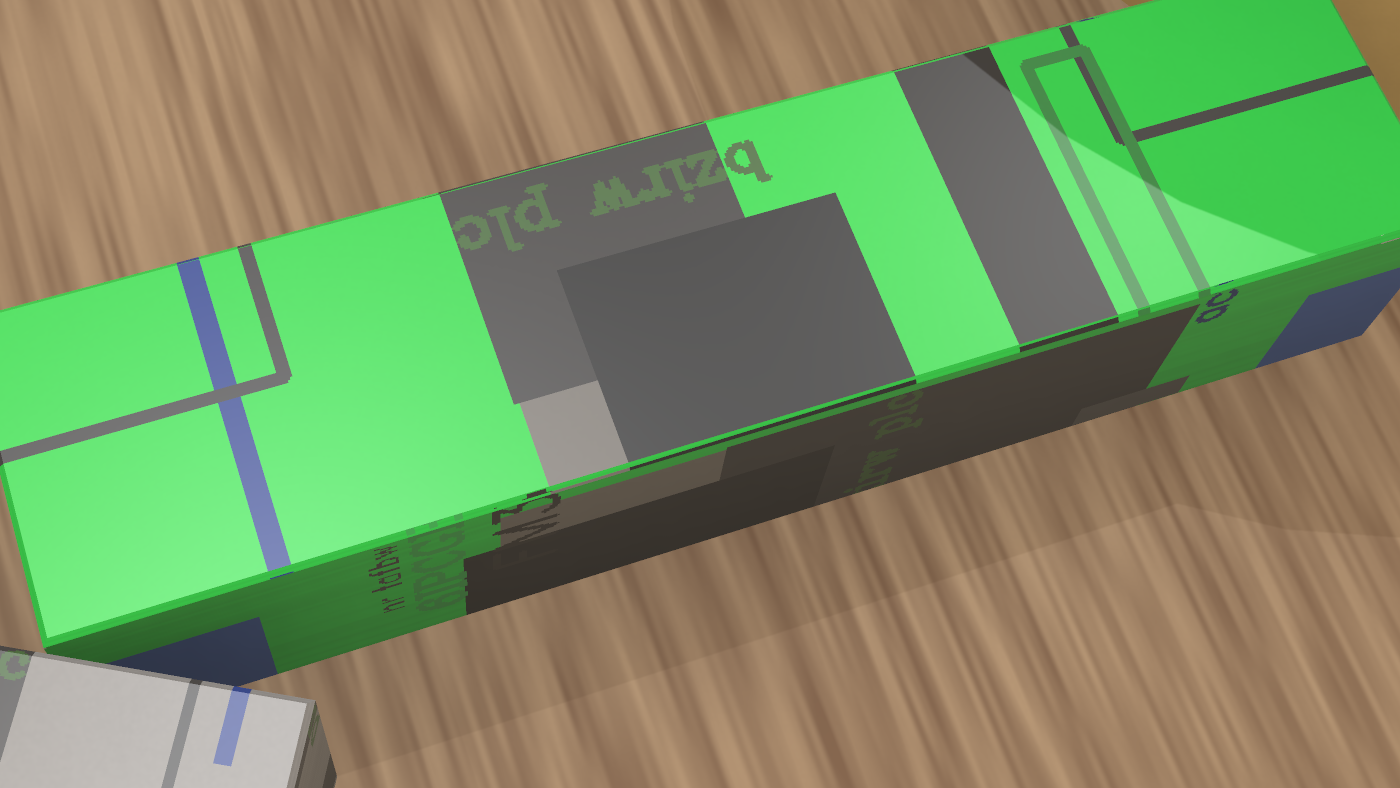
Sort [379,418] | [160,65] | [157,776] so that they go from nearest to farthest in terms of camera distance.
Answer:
[157,776] < [379,418] < [160,65]

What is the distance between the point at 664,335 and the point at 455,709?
0.200ft

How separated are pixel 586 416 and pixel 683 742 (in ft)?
0.17

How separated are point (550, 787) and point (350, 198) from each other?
9.7cm

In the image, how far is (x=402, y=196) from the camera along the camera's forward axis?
0.33 m

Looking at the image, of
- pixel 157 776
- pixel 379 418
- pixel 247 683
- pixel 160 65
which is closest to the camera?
pixel 157 776

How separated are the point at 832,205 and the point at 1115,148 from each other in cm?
4.1

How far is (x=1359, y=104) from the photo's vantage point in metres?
0.31

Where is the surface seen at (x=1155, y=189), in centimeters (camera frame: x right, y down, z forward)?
(6.3, -2.8, 29.7)

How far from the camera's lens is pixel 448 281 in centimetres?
28.3

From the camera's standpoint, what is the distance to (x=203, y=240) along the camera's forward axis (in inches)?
12.78

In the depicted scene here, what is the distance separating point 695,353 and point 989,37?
0.10m

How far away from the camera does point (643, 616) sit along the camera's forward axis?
305 millimetres

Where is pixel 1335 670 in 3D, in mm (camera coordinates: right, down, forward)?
(92, 40, 310)

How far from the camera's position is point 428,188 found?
0.33 meters

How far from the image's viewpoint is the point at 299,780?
0.844 feet

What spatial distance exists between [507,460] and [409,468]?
0.49 inches

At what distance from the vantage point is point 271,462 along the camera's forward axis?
0.27m

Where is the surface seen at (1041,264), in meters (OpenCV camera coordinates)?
(0.046, -0.018, 0.291)

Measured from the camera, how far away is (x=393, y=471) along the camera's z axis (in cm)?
27.1

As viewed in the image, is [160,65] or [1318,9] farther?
[160,65]
